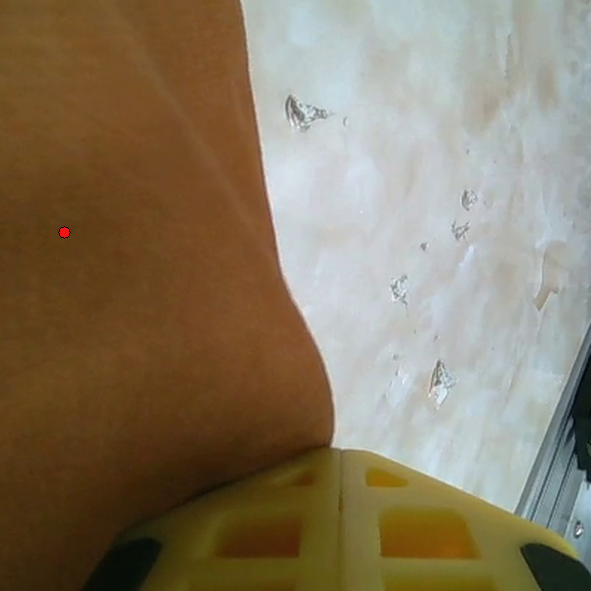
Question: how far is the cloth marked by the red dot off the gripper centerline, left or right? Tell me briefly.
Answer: Roughly 0.032 meters to the left for the cloth marked by the red dot.

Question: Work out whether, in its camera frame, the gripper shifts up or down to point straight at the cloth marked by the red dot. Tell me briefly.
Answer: Up in the wrist-cam view.

